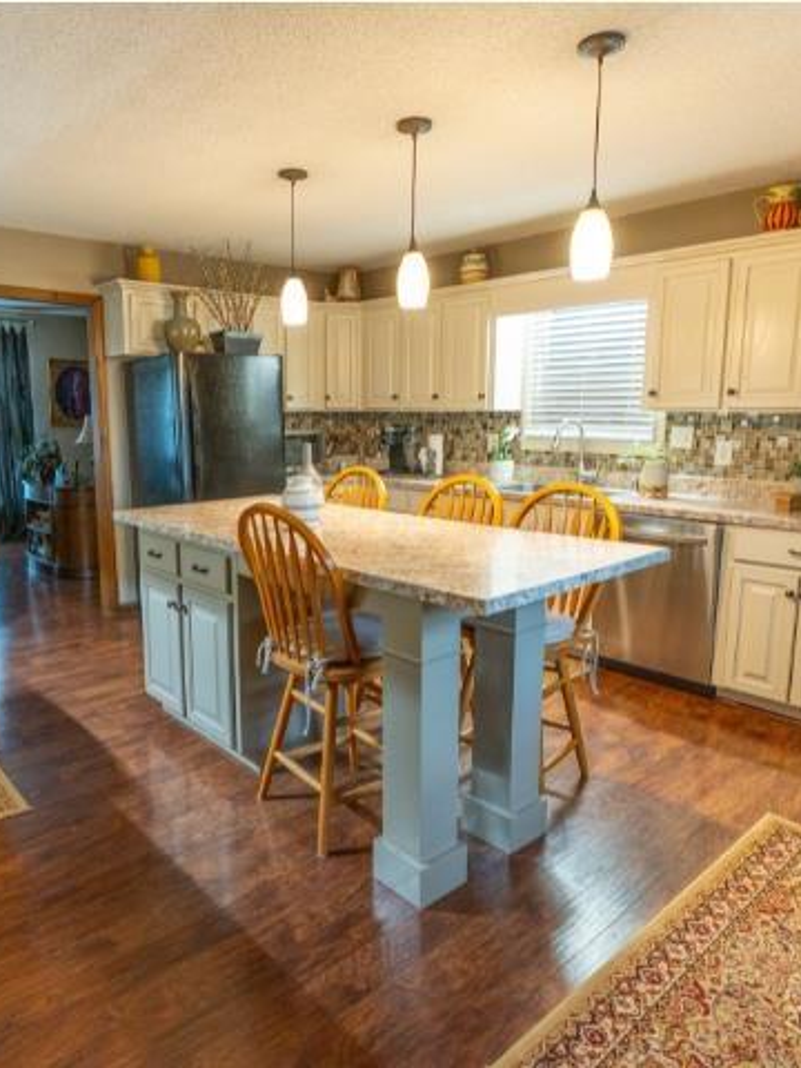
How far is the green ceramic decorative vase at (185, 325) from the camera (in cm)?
450.8
